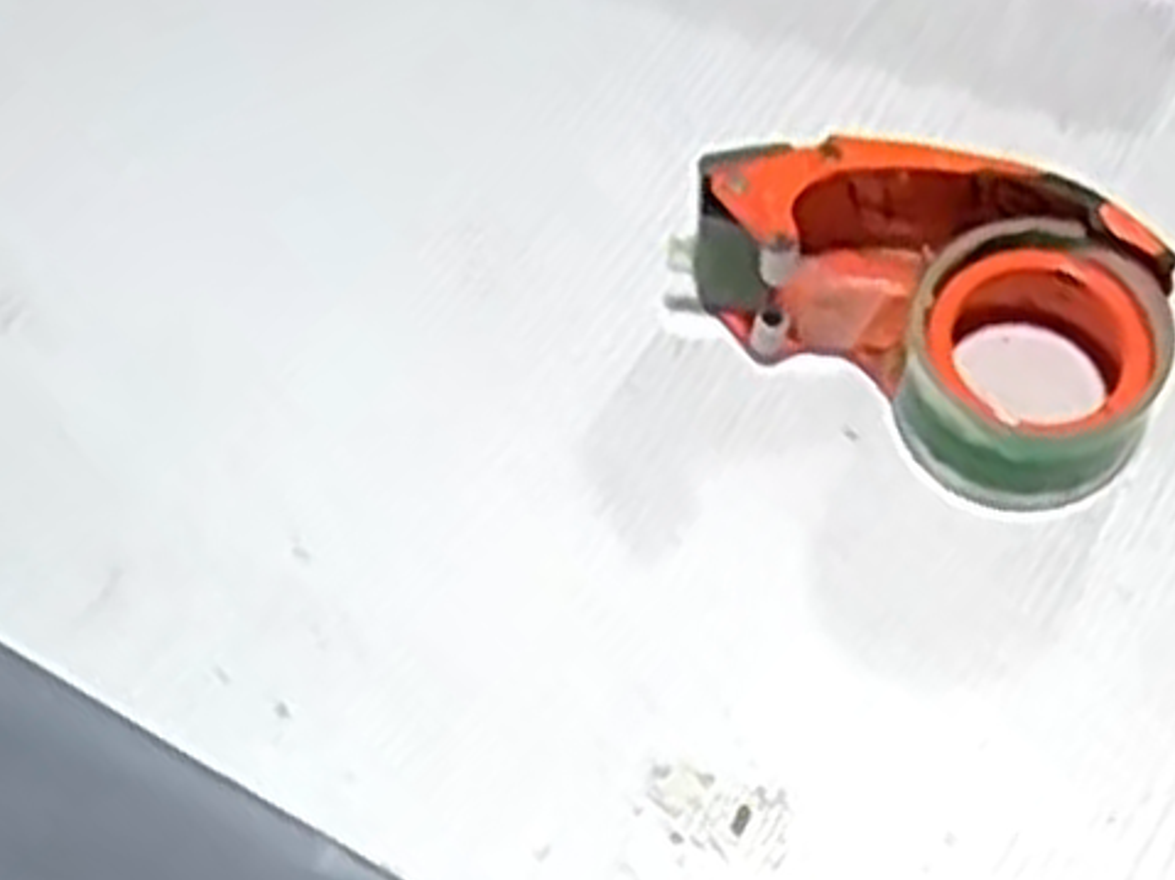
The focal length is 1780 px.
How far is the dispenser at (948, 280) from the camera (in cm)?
58.5
